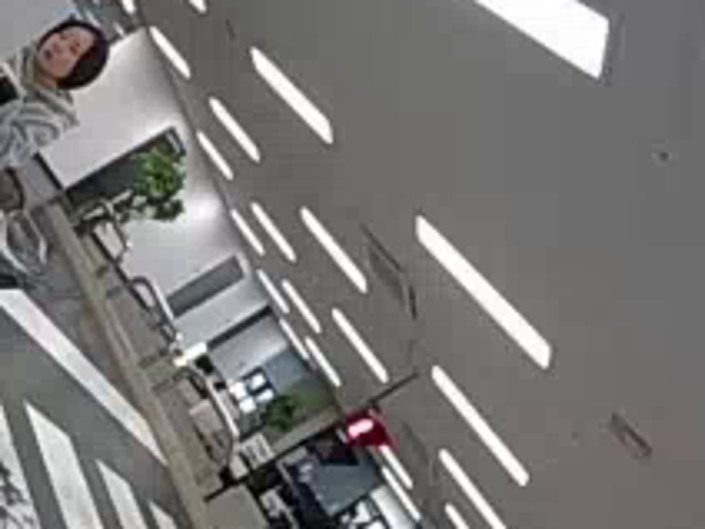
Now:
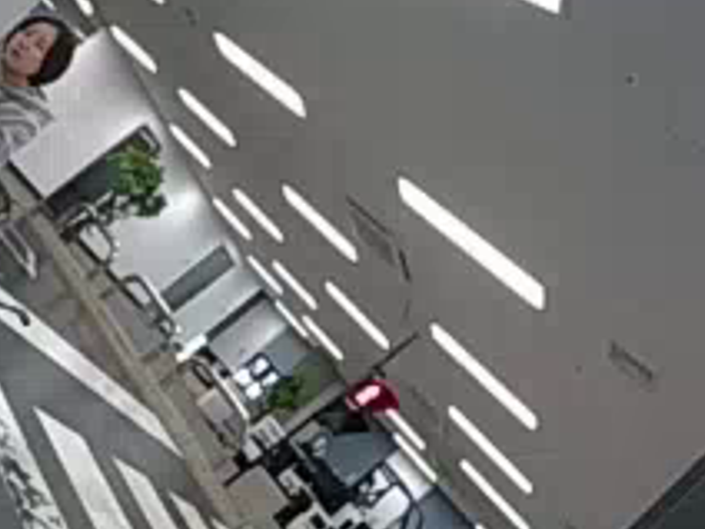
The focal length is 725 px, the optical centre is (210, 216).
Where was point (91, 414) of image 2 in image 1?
[81, 414]
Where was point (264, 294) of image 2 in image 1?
[270, 310]
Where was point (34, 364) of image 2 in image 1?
[31, 358]
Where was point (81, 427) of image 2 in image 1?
[69, 427]
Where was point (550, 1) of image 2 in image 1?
[592, 66]
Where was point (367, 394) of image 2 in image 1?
[360, 427]
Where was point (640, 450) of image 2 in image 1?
[629, 524]
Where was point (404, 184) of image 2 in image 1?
[422, 224]
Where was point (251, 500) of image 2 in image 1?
[229, 518]
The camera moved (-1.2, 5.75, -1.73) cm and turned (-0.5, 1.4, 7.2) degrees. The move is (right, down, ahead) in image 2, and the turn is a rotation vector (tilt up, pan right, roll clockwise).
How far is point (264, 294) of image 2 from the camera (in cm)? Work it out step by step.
In image 1: (270, 310)
Lens distortion: small
Corrected for the turn = (270, 310) rotated by (0.5, -1.4, -7.2) degrees = (263, 296)
Disparity in y = 296 - 294 = 2 px, too small to triangulate
Estimated depth ≈ 845.5 cm
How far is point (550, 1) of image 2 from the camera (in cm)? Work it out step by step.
In image 1: (592, 66)
Lens distortion: small
Corrected for the turn = (592, 66) rotated by (0.5, -1.4, -7.2) degrees = (549, 16)
Disparity in y = 16 - 1 = 15 px
Pixels from centre = 16 - 216 = -200 px
Depth = (focal length · move down - pixels from centre · move ahead) / disparity = (725 · 5.75 - (-200) · (-1.73)) / 15 = (4168.75 - 346) / 15 = 3822.75 / 15 = 254.8 cm
